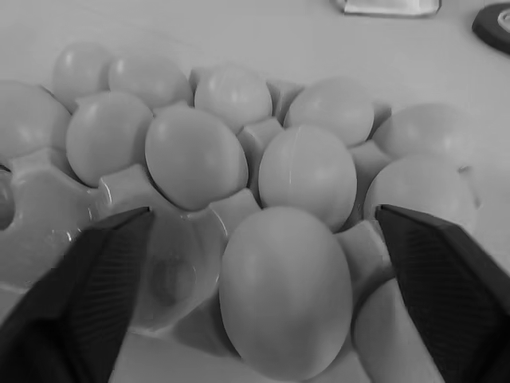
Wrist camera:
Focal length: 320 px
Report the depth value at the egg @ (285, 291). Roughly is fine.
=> around 3 inches
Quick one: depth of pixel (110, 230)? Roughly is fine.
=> around 3 inches
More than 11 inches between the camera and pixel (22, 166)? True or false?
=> false
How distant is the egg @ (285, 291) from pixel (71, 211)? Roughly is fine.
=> around 4 inches
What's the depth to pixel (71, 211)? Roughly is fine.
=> around 5 inches
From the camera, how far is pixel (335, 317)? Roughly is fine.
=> around 4 inches
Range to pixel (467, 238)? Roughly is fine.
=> around 3 inches
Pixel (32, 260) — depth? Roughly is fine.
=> around 5 inches
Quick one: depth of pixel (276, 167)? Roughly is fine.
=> around 5 inches
